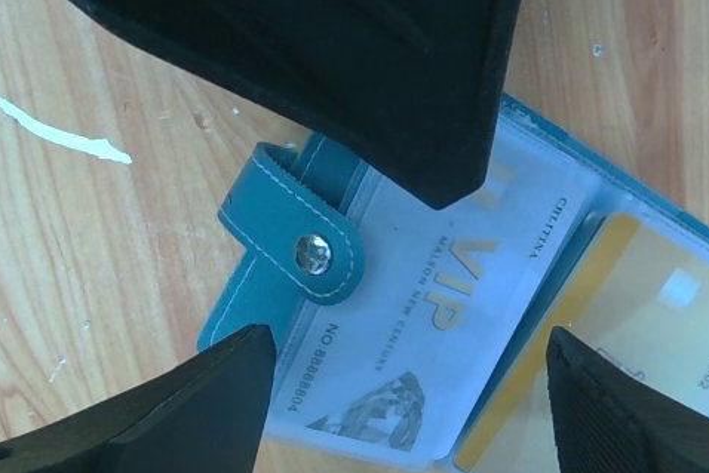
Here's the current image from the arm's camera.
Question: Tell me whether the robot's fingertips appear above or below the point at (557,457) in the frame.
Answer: above

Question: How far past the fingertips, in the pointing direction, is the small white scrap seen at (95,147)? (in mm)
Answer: 45

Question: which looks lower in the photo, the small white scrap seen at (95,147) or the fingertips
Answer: the fingertips

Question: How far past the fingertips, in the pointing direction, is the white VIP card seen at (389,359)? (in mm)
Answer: 6

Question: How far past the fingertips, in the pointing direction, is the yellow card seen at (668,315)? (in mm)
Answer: 17

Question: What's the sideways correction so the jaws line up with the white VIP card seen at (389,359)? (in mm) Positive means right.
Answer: -4

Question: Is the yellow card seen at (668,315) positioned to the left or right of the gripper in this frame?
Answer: right

